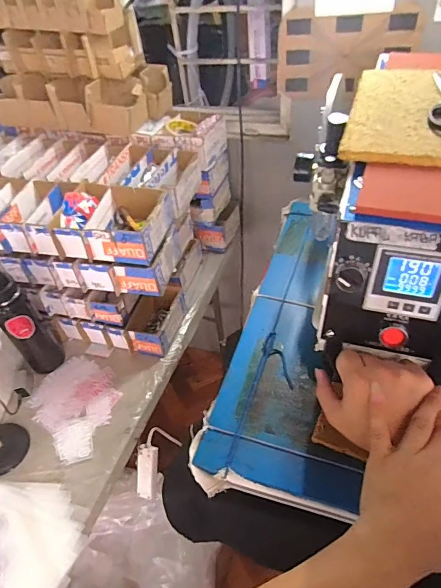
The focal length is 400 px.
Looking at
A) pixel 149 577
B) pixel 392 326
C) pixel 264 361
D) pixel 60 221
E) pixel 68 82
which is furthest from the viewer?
pixel 68 82

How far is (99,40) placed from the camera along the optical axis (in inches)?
38.24

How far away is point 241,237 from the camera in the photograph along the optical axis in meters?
1.267

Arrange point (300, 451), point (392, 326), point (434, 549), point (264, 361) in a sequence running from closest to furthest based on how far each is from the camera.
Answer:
point (434, 549), point (392, 326), point (300, 451), point (264, 361)

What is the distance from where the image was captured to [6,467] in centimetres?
78.1

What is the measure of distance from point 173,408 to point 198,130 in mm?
1155

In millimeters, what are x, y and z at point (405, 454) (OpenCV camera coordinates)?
(169, 147, 345)

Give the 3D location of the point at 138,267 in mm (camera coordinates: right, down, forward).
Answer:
(-161, -48, 808)

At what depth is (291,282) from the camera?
0.712 m

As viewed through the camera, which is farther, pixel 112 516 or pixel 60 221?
pixel 112 516

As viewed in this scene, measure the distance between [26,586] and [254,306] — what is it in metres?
0.592

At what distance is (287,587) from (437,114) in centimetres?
52.2

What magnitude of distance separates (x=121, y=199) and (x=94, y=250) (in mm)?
146

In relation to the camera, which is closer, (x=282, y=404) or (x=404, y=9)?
(x=282, y=404)

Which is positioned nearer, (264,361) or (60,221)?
(264,361)

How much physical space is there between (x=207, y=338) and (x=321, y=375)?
1429 mm

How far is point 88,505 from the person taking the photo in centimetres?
71.7

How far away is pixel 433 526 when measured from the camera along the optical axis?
11.76 inches

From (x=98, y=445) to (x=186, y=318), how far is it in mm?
379

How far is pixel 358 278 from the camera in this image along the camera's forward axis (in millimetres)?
398

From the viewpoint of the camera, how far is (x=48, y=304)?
951mm

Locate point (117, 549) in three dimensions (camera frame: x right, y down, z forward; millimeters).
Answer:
(-291, 725, 1067)

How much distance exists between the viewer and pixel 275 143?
3.726 feet
